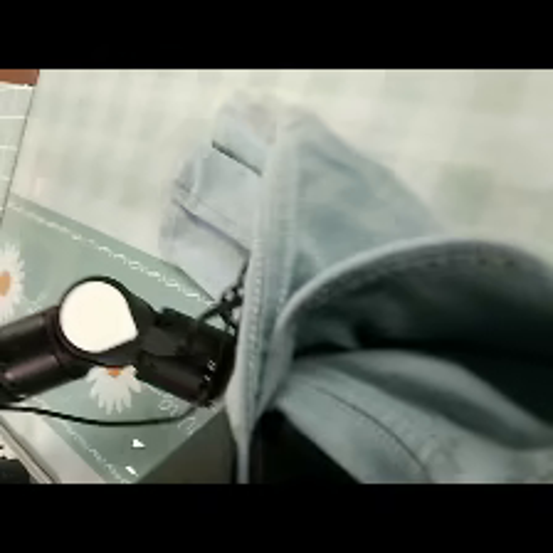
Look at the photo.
The distance from the camera to pixel (181, 92) is 626mm.
Pixel (206, 287) appears at a camera distance of 581mm.
Of pixel (23, 107) and pixel (220, 92), nearest the camera position is pixel (220, 92).
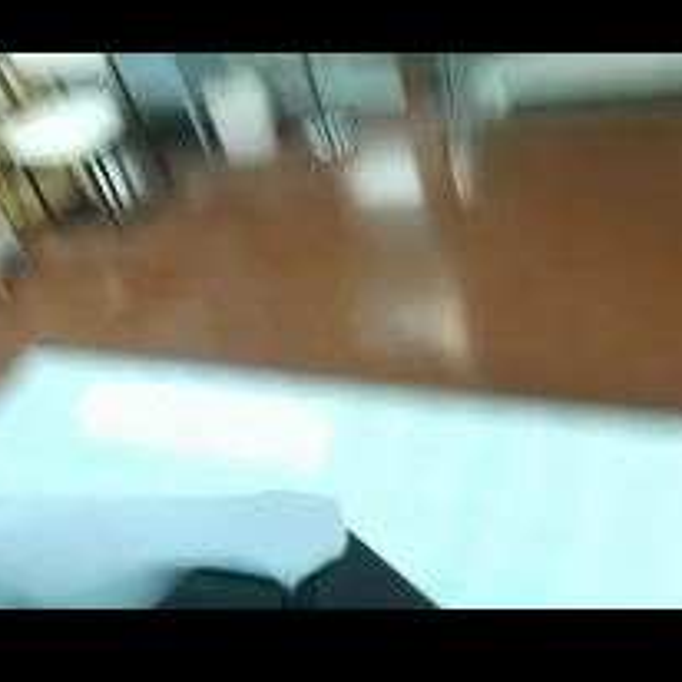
The distance from the camera to pixel (389, 577) is 144mm.
Pixel (607, 581) appears at a camera distance of 674mm.
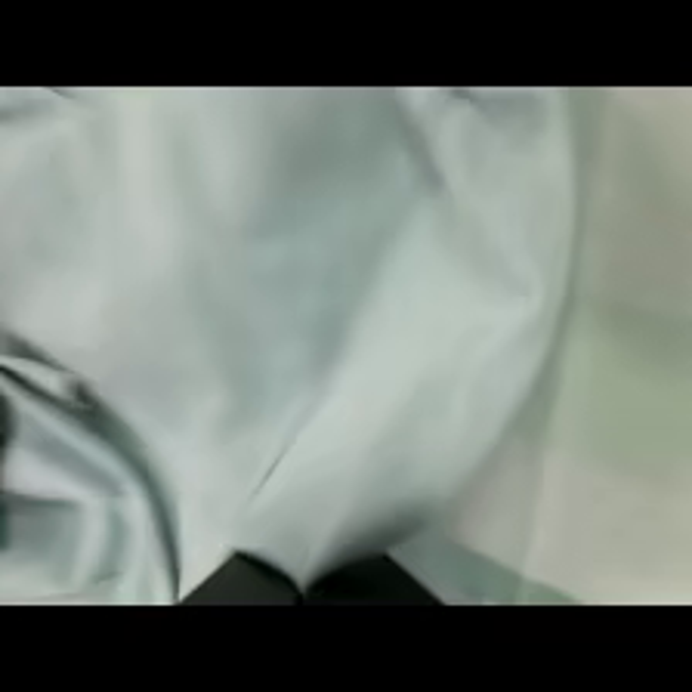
The distance from the camera to pixel (678, 471) is 155mm.
Pixel (616, 486) appears at a camera distance of 166mm.
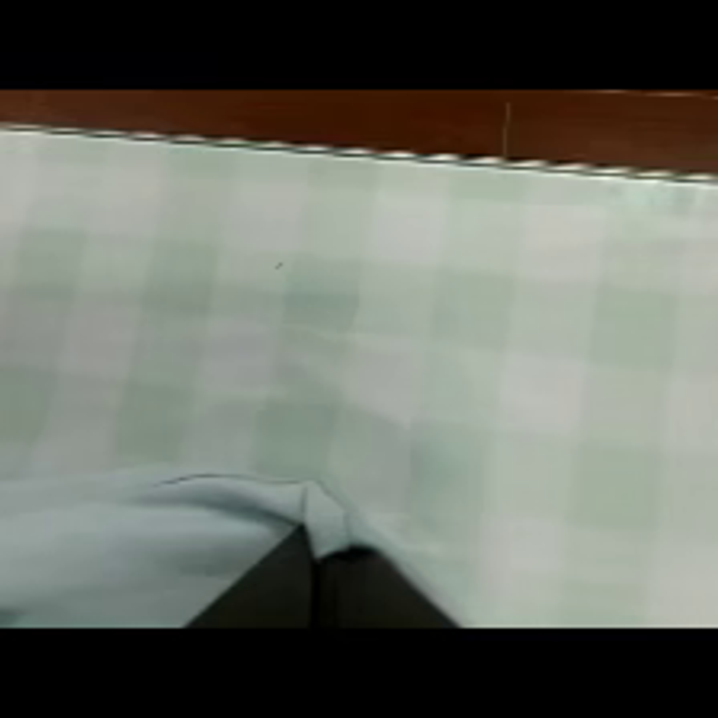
The distance from the camera to pixel (434, 354) is 375mm.
Pixel (133, 187) appears at a camera distance of 414mm.
